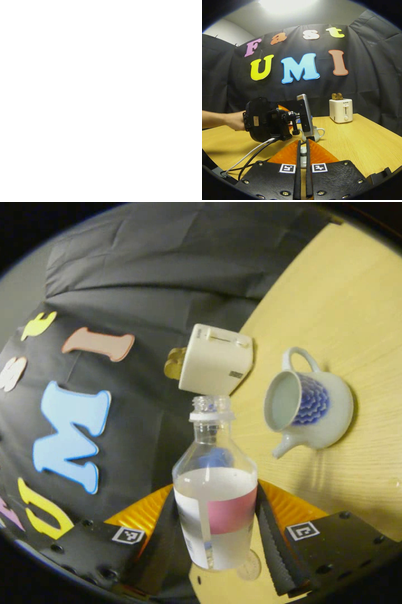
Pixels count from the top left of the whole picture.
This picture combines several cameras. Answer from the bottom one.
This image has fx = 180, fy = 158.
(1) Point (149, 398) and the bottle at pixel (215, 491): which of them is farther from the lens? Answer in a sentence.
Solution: Depth comparison of point (149, 398) and the bottle at pixel (215, 491): the farther is point (149, 398).
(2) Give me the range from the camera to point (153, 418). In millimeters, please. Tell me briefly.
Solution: Looking through the camera, point (153, 418) is about 519 millimeters away.
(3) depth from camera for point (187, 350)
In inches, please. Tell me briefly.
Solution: In camera coordinates, point (187, 350) has a depth of 15.1 inches.
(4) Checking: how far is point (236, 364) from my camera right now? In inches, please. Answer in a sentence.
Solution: The estimated depth of point (236, 364) from the camera is 14.8 inches.
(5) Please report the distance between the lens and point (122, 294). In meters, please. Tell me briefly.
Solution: Measured from the camera, point (122, 294) is 0.603 meters away.
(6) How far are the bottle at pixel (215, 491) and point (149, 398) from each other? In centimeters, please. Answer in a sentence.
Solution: The straight-line distance between the bottle at pixel (215, 491) and point (149, 398) is 48.1 centimeters.
